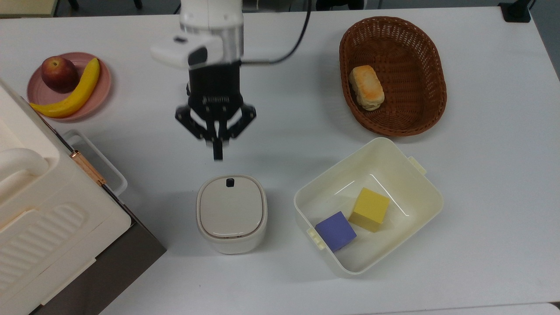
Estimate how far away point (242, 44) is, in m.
0.556
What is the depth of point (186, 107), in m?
0.603
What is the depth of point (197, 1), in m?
0.497
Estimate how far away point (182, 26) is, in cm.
52.9
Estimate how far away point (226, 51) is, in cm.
53.1
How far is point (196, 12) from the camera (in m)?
0.504
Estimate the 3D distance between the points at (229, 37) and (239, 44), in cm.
2.3
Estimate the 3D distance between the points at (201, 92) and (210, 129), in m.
0.069
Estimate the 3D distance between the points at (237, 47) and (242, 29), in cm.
2.6
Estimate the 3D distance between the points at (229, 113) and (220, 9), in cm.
16.3
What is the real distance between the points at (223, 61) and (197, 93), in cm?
6.0
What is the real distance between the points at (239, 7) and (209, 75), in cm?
10.2
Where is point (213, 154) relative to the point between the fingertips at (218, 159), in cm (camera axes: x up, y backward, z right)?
0.9, 1.4, -0.6
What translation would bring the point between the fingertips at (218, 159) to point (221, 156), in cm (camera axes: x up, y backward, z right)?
0.6, 1.5, 0.8
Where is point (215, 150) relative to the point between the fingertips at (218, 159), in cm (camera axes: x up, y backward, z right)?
1.6, 2.2, 0.0
